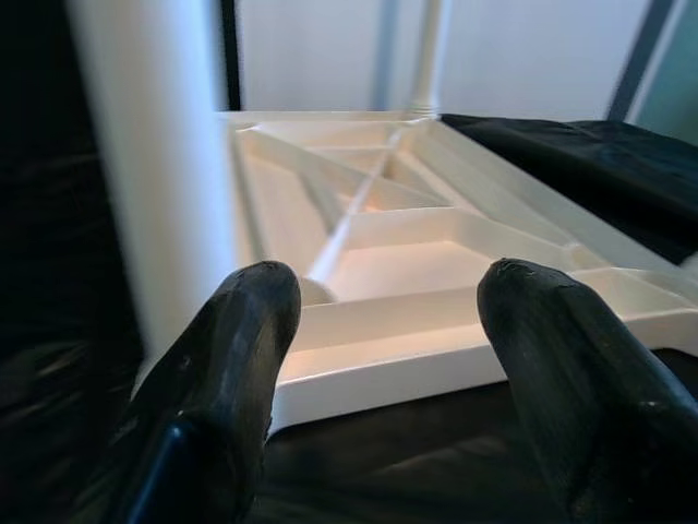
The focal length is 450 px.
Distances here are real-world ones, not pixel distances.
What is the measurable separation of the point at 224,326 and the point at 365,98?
0.810m

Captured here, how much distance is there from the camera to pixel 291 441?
210 millimetres

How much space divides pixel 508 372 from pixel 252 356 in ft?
0.170

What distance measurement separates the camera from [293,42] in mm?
737

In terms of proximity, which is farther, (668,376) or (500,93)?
(500,93)

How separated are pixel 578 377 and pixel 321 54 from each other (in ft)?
2.608

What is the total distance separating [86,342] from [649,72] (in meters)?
1.182

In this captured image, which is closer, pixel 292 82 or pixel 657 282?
pixel 657 282

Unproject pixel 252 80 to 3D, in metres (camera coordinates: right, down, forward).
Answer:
(-0.173, -0.306, 0.742)

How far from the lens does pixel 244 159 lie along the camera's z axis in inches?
19.09

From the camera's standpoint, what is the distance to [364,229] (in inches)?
14.16

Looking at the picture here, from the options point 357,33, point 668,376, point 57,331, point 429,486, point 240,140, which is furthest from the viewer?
point 357,33

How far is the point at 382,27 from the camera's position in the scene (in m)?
0.766

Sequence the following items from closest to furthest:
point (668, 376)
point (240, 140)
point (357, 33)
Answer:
1. point (668, 376)
2. point (240, 140)
3. point (357, 33)

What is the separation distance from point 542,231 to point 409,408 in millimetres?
231

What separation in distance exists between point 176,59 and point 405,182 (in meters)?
0.378

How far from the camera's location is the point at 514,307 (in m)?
0.086

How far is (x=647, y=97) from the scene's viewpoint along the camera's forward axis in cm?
100.5

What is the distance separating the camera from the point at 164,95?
0.120 m

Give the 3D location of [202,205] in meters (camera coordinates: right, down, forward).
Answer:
(-0.048, -0.017, 0.137)

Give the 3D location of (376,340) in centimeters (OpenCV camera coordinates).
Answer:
(1.3, 4.5, 25.4)

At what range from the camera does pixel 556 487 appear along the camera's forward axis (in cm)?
7.0

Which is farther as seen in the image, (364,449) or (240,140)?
(240,140)
